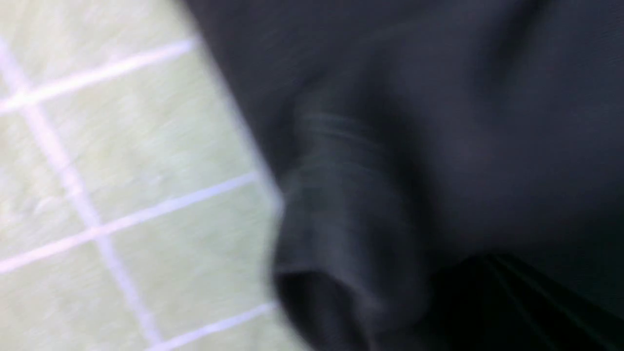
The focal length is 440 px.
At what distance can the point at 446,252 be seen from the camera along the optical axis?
0.116 m

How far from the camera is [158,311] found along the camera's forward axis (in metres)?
0.125

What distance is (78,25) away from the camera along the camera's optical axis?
0.110 meters

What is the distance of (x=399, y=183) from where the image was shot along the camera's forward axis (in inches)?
4.39

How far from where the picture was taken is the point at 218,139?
12.0 cm

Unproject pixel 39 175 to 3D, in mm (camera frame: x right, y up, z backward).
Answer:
(-71, 1, -114)

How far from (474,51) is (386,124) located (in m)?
0.028

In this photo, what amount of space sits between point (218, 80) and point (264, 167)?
0.025 metres

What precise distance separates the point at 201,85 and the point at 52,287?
68 millimetres

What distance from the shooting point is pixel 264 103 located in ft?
0.364

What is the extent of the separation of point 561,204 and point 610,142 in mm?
20

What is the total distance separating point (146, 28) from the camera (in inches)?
4.44

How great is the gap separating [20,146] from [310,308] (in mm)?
85

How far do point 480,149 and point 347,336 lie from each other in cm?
5.9

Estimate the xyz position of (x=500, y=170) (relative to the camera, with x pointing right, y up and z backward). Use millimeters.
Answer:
(48, 3, -113)

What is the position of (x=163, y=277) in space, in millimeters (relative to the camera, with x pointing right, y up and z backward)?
(-42, -27, -124)

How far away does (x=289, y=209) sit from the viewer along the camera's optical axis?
0.115m

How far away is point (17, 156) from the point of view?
0.112 metres
